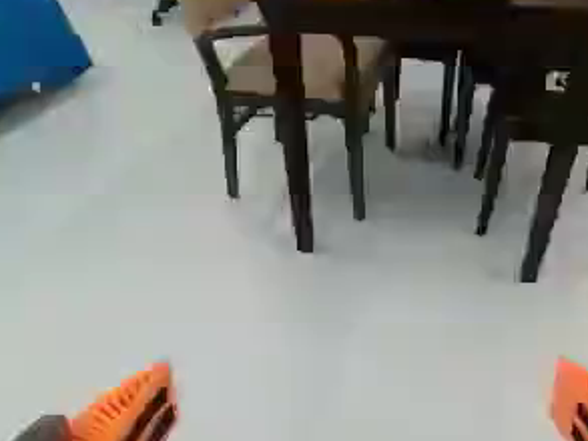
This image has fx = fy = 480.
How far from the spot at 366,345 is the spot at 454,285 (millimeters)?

Approximately 336 mm

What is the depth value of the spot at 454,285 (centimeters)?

Approximately 130.4 cm

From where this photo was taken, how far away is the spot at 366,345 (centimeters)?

Approximately 116.2 cm

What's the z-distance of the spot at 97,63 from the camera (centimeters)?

Approximately 313.8 cm

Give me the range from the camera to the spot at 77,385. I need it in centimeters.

Approximately 117.3 cm

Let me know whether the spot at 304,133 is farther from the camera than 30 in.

Yes

